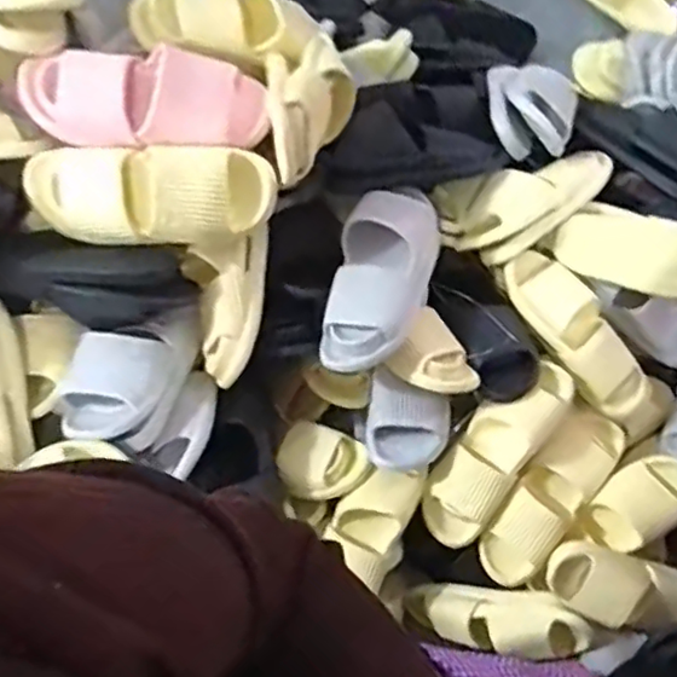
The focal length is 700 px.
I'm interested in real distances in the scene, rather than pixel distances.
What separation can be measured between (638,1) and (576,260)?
0.757 m

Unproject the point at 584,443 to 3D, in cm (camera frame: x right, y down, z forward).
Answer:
(35.6, 15.1, 97.3)

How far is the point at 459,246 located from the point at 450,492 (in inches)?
14.47

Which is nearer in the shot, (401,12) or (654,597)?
(654,597)

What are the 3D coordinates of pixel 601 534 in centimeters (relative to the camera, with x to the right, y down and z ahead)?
(38.3, 28.5, 96.1)

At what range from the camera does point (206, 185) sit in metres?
0.862

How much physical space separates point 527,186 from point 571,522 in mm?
493

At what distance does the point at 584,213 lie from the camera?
105.0cm

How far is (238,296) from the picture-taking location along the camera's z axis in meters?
0.920

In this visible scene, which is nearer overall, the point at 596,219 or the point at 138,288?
the point at 138,288

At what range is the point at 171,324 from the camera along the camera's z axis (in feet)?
3.145

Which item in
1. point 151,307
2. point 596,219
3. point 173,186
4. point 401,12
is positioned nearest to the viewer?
point 173,186

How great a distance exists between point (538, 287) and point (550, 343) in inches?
3.34

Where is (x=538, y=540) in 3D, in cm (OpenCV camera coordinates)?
(28.8, 29.1, 95.8)

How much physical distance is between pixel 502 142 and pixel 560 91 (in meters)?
0.166

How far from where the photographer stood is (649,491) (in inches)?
37.38

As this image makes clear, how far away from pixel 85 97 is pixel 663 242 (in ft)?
2.571

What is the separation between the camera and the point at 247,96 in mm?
923

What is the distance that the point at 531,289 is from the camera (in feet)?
3.360

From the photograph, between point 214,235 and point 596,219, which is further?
point 596,219

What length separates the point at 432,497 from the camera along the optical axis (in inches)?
38.40

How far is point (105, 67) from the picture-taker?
90.7 centimetres

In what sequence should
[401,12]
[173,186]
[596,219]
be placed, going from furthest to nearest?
[401,12]
[596,219]
[173,186]
